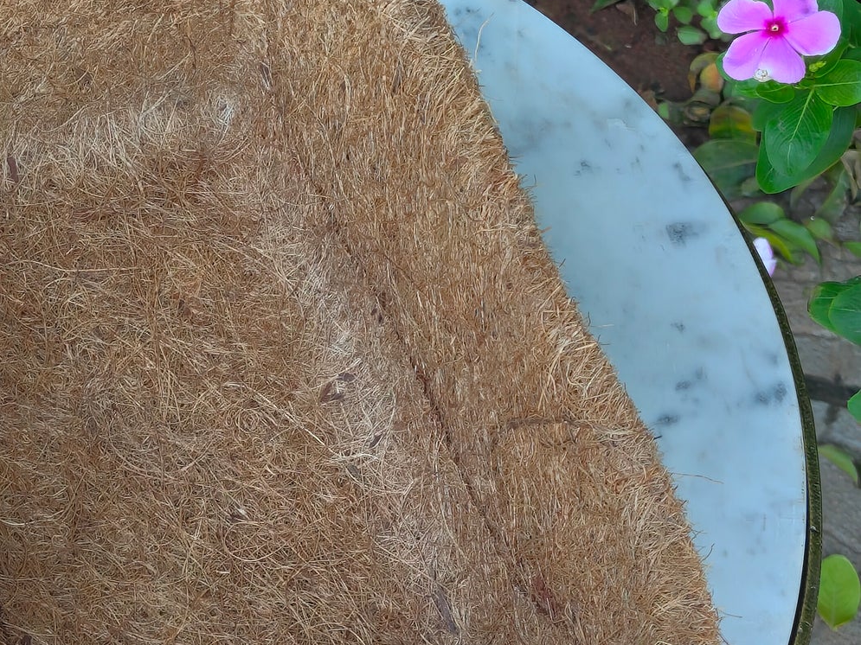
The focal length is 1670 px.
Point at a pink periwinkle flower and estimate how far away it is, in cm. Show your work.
Pixel: (774, 35)
Edge pixels: (728, 47), (838, 21)
Span in pixels = sqrt((838 - 728)**2 + (47 - 21)**2) = 113 px
Real span ~ 4.2 cm
Depth = focal length * real span / span in pixels = 1670 * 4.2 / 113 = 62.1 cm
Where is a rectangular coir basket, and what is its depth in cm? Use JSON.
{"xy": [193, 373], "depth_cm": 69.2}
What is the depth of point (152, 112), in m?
0.726
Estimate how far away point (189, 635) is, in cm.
63.8
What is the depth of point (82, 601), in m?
0.642
